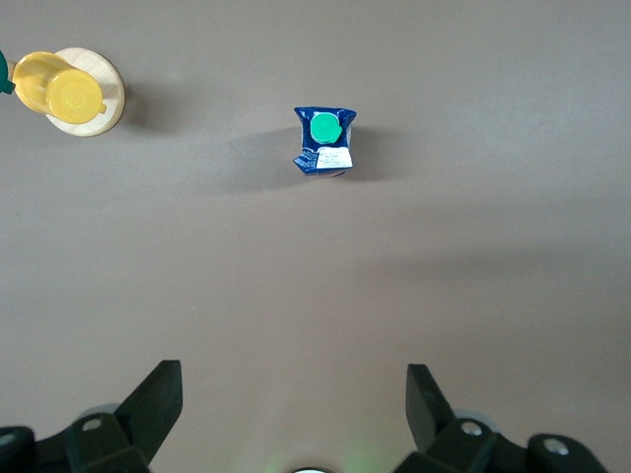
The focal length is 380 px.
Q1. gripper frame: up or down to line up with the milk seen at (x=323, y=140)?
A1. The gripper should go up.

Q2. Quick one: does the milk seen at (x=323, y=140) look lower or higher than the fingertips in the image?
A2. The milk seen at (x=323, y=140) is higher in the image.

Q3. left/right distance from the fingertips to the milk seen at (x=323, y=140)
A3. About 16 mm to the right.

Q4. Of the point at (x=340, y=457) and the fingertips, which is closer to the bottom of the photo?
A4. The point at (x=340, y=457) is nearer the bottom of the photo than the fingertips.

